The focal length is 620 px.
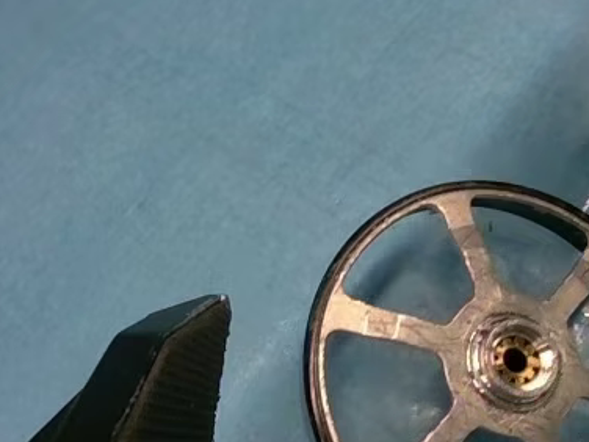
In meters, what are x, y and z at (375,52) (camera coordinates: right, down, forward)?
(0.027, -0.056, 0.203)

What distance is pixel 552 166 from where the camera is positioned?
0.17 meters

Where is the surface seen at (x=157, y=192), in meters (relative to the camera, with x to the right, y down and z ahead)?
(-0.042, -0.009, 0.196)

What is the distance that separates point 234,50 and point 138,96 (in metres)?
0.04

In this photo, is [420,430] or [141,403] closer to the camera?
[141,403]

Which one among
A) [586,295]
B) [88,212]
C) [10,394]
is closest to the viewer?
[586,295]

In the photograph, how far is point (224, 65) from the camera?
21.6 centimetres

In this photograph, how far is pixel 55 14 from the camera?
246 mm

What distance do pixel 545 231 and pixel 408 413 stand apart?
6.1 cm

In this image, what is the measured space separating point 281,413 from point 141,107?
0.12m

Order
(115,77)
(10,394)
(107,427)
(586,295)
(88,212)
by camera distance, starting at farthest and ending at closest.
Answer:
(115,77)
(88,212)
(10,394)
(586,295)
(107,427)

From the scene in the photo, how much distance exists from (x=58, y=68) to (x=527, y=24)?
0.17 meters

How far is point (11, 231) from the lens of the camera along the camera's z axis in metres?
0.20

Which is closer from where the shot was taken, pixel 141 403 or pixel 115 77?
pixel 141 403

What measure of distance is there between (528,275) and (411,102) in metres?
0.07

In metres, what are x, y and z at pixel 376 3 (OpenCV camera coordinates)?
(0.029, -0.076, 0.213)

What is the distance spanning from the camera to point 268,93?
20.5 cm

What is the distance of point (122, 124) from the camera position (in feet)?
0.70

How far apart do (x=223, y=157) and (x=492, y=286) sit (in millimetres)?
95

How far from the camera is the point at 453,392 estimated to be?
13.6 centimetres

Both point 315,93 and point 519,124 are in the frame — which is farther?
point 315,93

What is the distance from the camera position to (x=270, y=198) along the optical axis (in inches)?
7.32

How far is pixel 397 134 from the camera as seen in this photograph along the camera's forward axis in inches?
7.31
